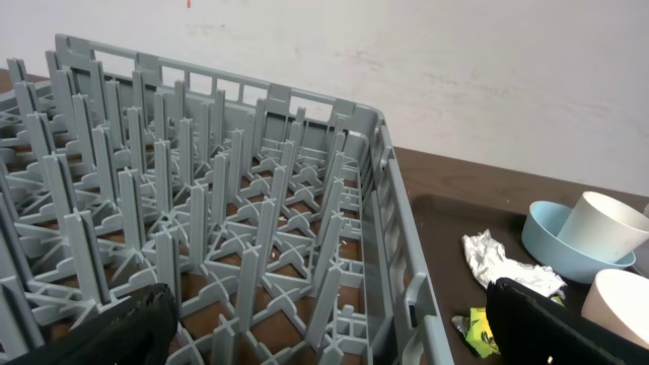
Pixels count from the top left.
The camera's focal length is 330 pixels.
Say whether the spot at pixel column 335, row 282 sits closer to the lens than the spot at pixel column 444, row 297 does. Return a boolean.
true
Of the spot at pixel column 24, row 319 and the spot at pixel column 183, row 230, which lies nearer to the camera?
the spot at pixel column 24, row 319
What's the distance from my viewpoint to the spot at pixel column 147, row 237?
about 29.3 centimeters
Compare the spot at pixel column 456, row 237 with the spot at pixel column 103, row 153: which one is closer to the camera?
the spot at pixel column 103, row 153
How long would a straight line from the spot at pixel column 103, row 153 to the spot at pixel column 456, row 237 be?
about 40.1 centimeters
I want to know how far the spot at pixel column 147, row 237 is from the spot at pixel column 24, row 319.
about 10.9 centimeters
